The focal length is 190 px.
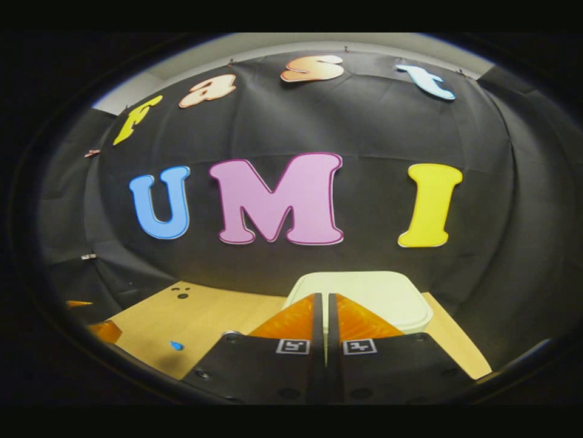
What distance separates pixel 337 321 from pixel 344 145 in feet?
1.399

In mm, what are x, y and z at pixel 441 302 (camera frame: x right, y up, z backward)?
(600, -381, -476)

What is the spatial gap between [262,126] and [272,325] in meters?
0.480

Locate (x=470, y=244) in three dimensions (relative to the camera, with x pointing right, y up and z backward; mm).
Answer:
(603, -85, -386)

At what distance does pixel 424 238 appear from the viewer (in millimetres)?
433

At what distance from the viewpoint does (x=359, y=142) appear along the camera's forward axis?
392 millimetres

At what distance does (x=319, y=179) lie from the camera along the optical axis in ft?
1.450

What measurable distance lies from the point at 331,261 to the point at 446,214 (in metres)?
0.390

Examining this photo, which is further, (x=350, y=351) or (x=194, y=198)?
(x=194, y=198)

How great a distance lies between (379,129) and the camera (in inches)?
14.45

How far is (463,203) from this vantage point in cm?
36.1

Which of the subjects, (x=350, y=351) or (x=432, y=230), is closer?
(x=350, y=351)

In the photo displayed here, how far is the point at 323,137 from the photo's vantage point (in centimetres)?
40.5

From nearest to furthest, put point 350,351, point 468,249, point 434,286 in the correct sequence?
point 350,351 → point 468,249 → point 434,286

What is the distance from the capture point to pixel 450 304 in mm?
459

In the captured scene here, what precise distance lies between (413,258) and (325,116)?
1.735 feet

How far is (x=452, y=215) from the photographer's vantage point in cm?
38.4

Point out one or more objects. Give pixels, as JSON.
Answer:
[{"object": "blue scrap", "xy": [177, 345]}, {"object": "bin lid", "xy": [373, 292]}]
